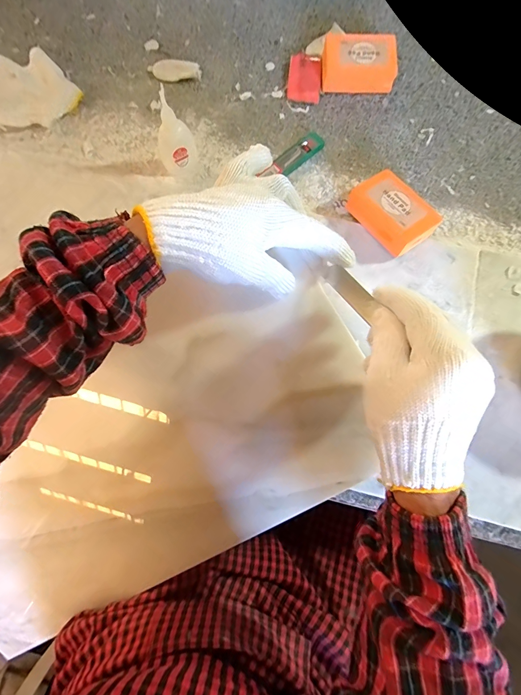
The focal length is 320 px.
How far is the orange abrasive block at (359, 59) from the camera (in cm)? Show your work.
Edges: (321, 64), (398, 64)
Physical size: about 10.3 cm
Size in the image = 398 - 321 = 77 px
Distance = focal length * physical size / size in the image = 320 * 10.3 / 77 = 42.8 cm
